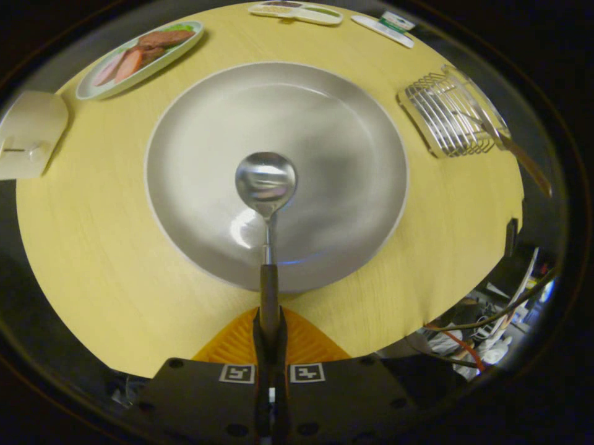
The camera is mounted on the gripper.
<question>Which is farther away in this picture, the surface at <198, 276> or the grey plate @ <193, 123>?</question>
<answer>surface at <198, 276></answer>
<question>What's the z-distance of the surface at <218, 182> from the camera? [cm] Just the number.</question>
<answer>14.8</answer>
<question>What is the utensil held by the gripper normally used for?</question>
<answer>It is a spoon, normally used for scooping, stirring or serving food.</answer>
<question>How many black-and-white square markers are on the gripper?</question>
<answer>There are two black-and-white square markers on the gripper.</answer>
<question>Depth to the surface at <198, 299>, please. [cm] Just the number.</question>
<answer>16.0</answer>
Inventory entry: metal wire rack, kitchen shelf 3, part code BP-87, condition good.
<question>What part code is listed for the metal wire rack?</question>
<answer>BP-87</answer>
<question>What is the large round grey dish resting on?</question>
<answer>The large round grey dish is resting on a yellow table.</answer>
